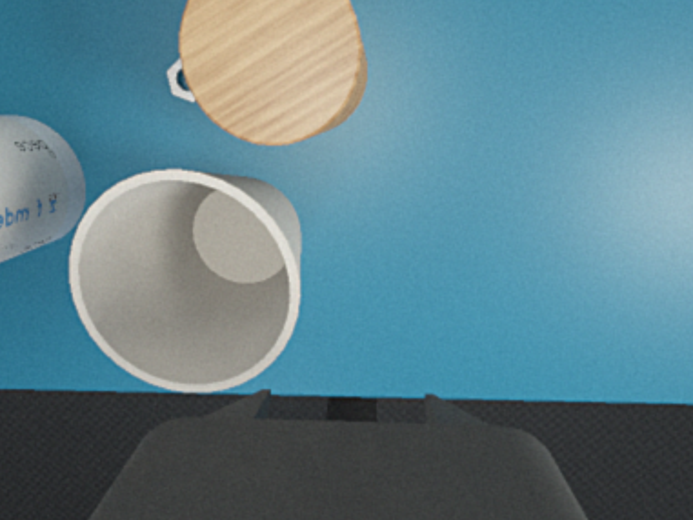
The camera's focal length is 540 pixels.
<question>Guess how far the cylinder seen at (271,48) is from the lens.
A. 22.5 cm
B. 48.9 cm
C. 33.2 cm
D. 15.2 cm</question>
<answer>D</answer>
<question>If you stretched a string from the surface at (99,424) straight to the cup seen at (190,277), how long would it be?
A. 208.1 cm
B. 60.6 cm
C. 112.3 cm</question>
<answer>C</answer>
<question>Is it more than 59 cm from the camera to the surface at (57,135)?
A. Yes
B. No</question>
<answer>B</answer>
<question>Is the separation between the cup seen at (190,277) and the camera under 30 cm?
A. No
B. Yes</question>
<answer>B</answer>
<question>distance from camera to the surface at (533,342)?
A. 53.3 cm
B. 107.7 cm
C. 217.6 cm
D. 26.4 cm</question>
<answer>D</answer>
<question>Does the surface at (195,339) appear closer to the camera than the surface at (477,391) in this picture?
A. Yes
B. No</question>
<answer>A</answer>
